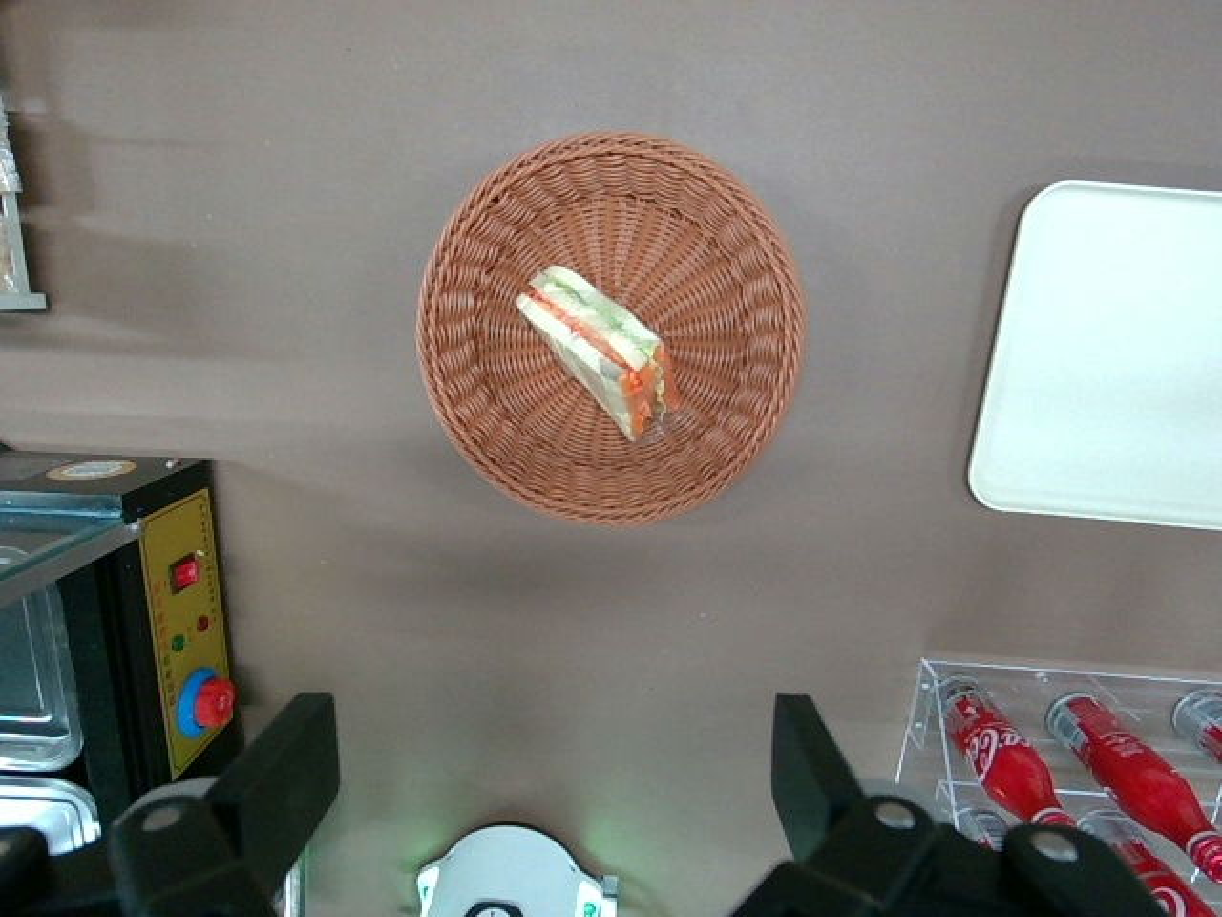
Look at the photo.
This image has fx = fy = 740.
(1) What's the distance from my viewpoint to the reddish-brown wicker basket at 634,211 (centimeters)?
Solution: 57.7 cm
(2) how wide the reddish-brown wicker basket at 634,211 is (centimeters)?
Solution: 29.0 cm
